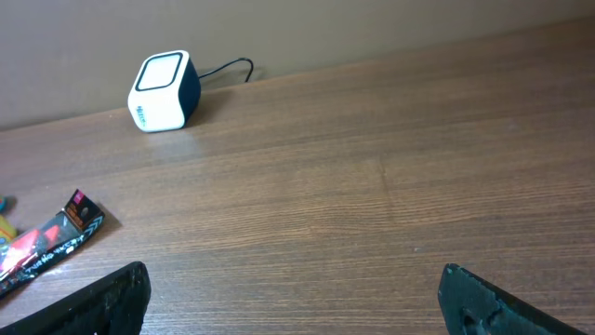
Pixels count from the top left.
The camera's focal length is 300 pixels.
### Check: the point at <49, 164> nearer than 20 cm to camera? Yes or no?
No

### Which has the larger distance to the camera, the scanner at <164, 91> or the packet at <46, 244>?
scanner

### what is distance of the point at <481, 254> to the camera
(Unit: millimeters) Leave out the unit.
225

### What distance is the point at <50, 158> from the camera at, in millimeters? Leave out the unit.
497

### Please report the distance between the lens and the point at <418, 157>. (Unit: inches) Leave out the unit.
12.7

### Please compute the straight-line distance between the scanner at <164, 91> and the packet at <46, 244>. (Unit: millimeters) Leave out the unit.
251

